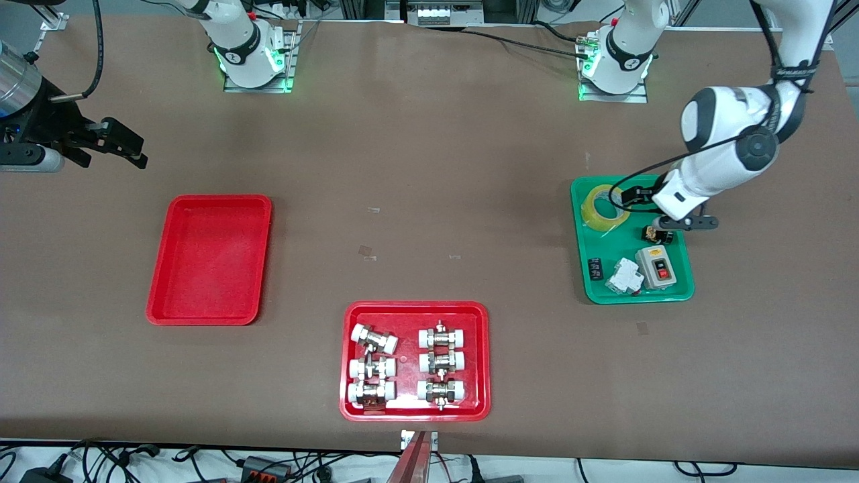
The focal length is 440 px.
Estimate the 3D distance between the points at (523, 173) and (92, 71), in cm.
129.0
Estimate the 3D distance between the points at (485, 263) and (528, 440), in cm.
41.5
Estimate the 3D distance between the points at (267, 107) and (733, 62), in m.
1.375
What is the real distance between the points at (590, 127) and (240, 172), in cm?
97.0
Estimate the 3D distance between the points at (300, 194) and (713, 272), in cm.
107.5
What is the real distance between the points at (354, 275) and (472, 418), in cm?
43.5
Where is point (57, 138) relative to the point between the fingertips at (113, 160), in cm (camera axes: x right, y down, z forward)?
1.6, -0.6, -12.2
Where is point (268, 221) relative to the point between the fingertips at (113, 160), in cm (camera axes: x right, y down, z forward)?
8.1, 7.4, 43.9
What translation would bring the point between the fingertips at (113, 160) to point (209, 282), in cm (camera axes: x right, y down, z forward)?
-5.0, 22.7, 39.7
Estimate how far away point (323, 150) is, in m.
1.206
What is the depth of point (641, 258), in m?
1.065
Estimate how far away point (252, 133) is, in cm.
122.7
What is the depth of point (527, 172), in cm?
118.5
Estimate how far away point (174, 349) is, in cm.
103.3
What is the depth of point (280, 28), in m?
1.336
